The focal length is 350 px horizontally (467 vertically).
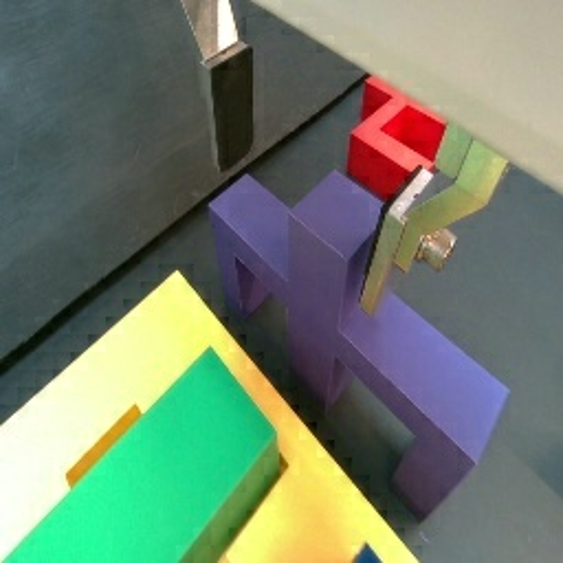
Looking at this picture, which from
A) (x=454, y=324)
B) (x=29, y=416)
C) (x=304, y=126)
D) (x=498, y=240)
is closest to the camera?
(x=29, y=416)

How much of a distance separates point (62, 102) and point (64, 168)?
0.112ft

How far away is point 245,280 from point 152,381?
79 mm

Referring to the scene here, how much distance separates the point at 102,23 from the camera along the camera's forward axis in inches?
9.74

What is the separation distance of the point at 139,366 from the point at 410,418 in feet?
0.40

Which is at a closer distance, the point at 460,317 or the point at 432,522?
the point at 432,522

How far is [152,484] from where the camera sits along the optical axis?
10.8cm

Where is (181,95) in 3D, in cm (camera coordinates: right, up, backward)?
(-7.5, 11.4, -27.6)

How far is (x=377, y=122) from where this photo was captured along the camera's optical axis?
29.5 centimetres

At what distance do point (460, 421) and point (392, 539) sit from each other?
4.1 cm

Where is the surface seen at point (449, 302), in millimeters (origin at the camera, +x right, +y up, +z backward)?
(121, -10, -238)

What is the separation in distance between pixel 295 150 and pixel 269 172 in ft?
0.12

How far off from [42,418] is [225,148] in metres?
0.12

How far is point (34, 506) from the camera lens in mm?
131

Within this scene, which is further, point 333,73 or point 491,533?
point 333,73

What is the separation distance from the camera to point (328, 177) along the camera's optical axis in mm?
150

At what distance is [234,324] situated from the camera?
236 mm

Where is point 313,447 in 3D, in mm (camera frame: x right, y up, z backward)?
(16, -50, -139)

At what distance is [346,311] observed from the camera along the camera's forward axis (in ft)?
0.49

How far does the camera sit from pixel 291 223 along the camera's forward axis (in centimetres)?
14.1

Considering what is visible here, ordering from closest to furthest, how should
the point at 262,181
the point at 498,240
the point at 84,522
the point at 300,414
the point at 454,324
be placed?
the point at 84,522 < the point at 300,414 < the point at 454,324 < the point at 498,240 < the point at 262,181

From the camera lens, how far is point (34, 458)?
14.1cm

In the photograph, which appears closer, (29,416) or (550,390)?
(29,416)
